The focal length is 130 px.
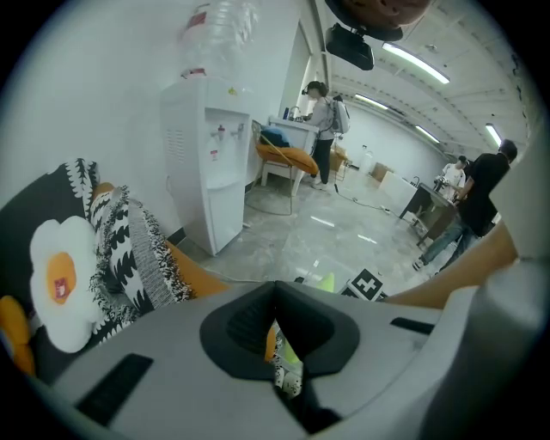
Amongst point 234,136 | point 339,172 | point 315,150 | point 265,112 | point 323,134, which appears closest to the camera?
point 234,136

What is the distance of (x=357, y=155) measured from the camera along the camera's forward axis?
497.0cm

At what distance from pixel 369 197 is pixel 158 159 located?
327.5 centimetres

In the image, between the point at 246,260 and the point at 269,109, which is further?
the point at 269,109

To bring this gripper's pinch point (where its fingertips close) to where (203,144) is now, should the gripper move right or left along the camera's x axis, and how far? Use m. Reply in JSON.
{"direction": "left", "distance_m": 0.247}

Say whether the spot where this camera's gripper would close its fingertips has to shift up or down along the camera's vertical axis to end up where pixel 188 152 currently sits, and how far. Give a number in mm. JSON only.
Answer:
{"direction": "up", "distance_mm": 291}

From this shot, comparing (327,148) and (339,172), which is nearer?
(327,148)

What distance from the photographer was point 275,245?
0.942 m

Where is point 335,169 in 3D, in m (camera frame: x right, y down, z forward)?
(1.860, -1.424, 3.540)

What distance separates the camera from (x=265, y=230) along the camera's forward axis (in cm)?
104.2

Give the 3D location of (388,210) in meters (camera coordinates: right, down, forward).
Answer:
(2.205, -0.125, 2.028)

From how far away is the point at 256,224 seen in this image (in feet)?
3.537

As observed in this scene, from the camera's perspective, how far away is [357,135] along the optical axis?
14.750 ft

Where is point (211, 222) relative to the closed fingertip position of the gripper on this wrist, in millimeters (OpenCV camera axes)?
(-307, -31, 494)

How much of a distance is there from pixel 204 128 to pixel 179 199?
0.418 meters

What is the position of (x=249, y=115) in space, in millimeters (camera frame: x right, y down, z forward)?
(-105, -459, 495)

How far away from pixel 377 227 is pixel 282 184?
57.77 inches

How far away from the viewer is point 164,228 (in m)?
0.631

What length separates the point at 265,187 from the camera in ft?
5.495

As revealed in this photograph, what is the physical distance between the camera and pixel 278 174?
61.88 inches

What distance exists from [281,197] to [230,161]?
102.1 centimetres

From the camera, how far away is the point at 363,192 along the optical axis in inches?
101.51

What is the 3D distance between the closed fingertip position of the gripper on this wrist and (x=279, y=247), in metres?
0.837

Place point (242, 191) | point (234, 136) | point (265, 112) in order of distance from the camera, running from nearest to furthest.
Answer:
point (234, 136)
point (242, 191)
point (265, 112)

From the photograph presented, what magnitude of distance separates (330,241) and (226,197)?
921 mm

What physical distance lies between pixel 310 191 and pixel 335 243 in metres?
1.042
